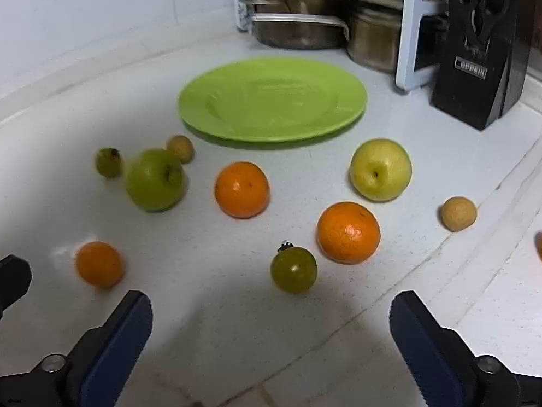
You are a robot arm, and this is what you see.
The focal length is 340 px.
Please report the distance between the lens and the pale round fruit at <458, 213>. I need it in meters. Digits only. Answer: 0.225
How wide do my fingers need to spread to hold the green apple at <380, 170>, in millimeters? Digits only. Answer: 47
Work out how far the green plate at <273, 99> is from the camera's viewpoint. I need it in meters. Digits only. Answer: 0.398
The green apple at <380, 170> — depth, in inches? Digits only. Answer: 9.5
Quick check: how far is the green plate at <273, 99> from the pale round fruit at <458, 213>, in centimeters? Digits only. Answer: 25.7
